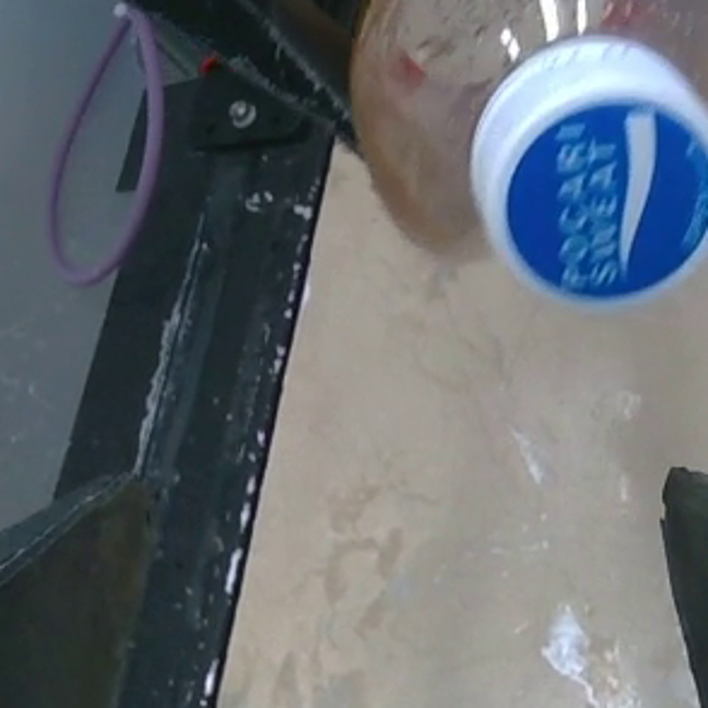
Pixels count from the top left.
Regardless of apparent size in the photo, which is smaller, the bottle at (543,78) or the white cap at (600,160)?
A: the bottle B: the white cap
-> B: the white cap
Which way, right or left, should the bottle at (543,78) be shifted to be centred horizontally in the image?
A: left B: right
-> A: left
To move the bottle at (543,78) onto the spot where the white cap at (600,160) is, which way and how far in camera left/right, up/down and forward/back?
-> right: 0.6 centimetres, down: 1.1 centimetres and back: 0.6 centimetres
